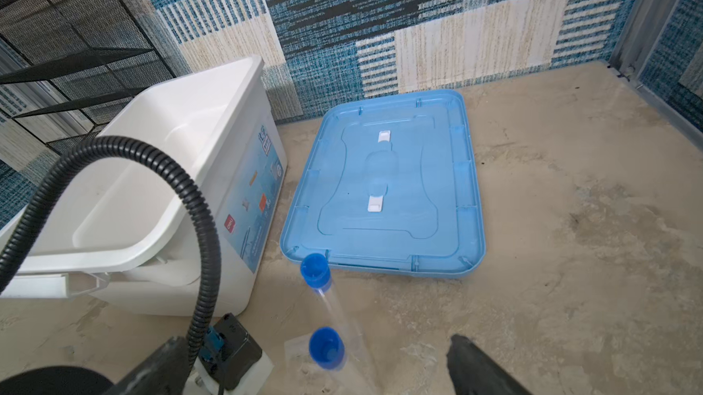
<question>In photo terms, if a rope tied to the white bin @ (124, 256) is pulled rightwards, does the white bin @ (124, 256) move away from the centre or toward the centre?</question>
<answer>toward the centre</answer>
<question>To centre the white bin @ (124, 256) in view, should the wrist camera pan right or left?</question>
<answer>left</answer>
